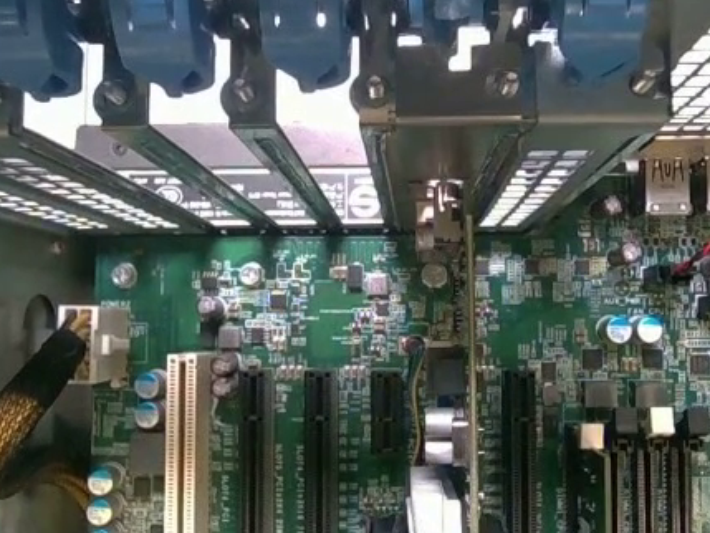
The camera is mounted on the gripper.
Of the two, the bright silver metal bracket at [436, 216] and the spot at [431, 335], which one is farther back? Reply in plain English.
That would be the spot at [431, 335].
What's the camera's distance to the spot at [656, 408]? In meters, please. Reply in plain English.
Approximately 0.180 meters.
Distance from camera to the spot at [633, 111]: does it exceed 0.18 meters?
no
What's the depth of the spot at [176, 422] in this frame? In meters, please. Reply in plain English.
0.196 meters from the camera.
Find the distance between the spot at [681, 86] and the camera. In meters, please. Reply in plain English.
It's roughly 0.137 meters from the lens.
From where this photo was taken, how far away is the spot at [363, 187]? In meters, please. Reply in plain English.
Estimated at 0.204 meters.
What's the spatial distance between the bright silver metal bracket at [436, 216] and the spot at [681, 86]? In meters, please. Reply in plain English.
It's about 0.060 meters.
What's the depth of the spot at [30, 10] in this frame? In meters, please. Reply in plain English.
Roughly 0.091 meters from the viewpoint.
